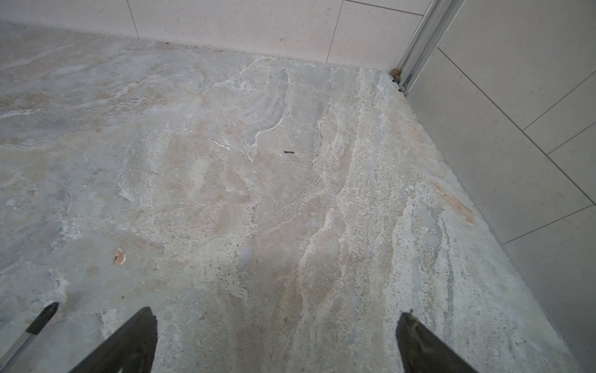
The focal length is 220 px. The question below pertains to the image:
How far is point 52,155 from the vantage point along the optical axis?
178 millimetres

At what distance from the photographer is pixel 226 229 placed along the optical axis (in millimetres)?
171

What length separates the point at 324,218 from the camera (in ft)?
0.641

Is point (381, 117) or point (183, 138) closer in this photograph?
point (183, 138)

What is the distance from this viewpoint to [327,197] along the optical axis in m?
0.210

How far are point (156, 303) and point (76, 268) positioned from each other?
2.32 inches

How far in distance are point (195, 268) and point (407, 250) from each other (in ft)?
0.580

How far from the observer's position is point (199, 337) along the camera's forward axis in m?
0.128

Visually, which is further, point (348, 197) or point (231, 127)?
point (231, 127)

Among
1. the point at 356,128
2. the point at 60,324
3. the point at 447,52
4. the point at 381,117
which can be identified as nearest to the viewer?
the point at 60,324

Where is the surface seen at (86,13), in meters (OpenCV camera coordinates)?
(-0.289, -0.221, 0.292)

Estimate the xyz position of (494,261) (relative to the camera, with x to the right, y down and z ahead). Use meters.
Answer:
(0.183, 0.066, 0.207)

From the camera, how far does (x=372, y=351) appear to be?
143 millimetres

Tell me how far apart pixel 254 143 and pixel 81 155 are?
152 millimetres

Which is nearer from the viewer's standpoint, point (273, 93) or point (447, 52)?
point (273, 93)

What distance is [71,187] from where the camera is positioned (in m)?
0.165

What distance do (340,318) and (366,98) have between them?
28.5cm

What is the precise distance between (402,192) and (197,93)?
0.260 m

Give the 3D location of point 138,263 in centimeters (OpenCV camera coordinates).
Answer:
(-11.2, 5.0, 14.4)

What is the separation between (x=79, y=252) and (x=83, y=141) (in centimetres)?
10.8

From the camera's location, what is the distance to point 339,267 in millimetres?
172

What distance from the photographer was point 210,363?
0.121m

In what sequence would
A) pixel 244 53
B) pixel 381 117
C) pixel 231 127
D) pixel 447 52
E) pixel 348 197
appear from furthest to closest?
pixel 447 52 > pixel 244 53 > pixel 381 117 > pixel 231 127 > pixel 348 197
